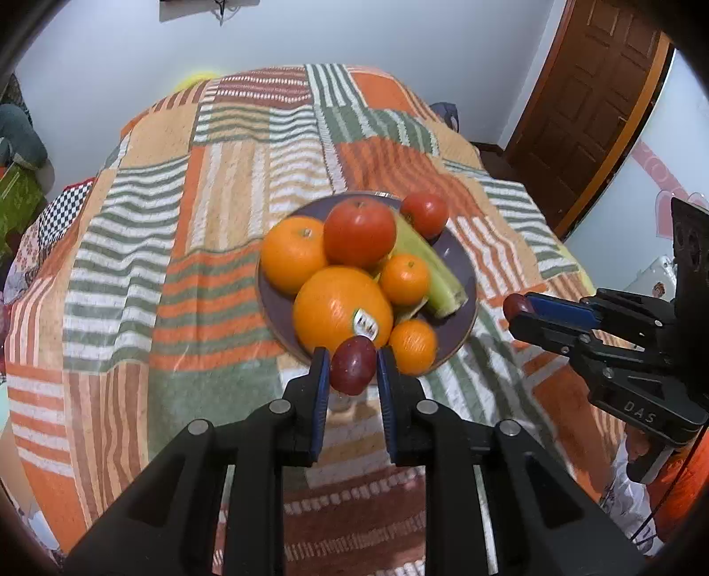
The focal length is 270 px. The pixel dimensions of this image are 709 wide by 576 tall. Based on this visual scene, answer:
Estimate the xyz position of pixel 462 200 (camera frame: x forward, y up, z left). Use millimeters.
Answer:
(319, 110, -138)

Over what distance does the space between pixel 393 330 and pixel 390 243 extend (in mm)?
58

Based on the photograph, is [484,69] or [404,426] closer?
[404,426]

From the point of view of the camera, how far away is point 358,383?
0.109 m

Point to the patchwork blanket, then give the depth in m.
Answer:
[213,213], 0.252 m

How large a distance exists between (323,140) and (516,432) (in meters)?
0.399

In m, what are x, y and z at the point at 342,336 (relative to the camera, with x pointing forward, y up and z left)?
(0.152, -0.028, 0.007)

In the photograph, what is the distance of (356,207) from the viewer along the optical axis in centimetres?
17.2

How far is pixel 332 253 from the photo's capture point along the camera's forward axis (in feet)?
0.603

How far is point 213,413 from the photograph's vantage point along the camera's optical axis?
0.519 feet

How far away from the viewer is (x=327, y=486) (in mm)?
138

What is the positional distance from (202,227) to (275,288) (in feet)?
0.371

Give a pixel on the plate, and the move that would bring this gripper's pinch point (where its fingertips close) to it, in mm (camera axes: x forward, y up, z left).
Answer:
(461,262), offset (114, 58, -101)

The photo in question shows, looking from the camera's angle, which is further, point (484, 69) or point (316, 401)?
point (484, 69)

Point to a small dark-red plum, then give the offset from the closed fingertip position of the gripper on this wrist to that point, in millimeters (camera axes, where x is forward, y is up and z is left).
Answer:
(353, 363), offset (-21, 3, 0)

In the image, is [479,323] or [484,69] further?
[484,69]

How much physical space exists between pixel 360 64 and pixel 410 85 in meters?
0.334

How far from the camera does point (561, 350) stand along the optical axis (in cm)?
11.2

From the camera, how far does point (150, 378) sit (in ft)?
0.492

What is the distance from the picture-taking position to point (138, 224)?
0.234 meters
